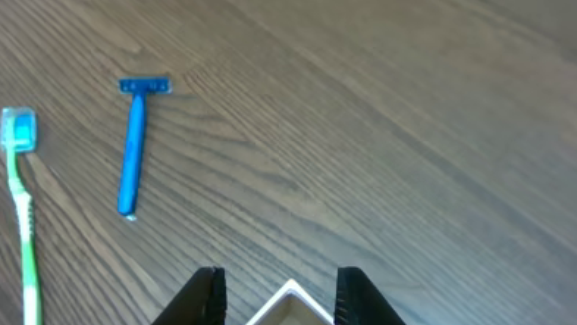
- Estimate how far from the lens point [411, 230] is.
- Approx. 0.343 m
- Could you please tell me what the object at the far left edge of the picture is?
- A toothbrush
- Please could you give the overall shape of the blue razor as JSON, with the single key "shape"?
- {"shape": "T-shaped"}
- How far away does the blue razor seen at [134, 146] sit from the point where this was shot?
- Approx. 0.350 m
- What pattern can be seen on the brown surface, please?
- Wood grain
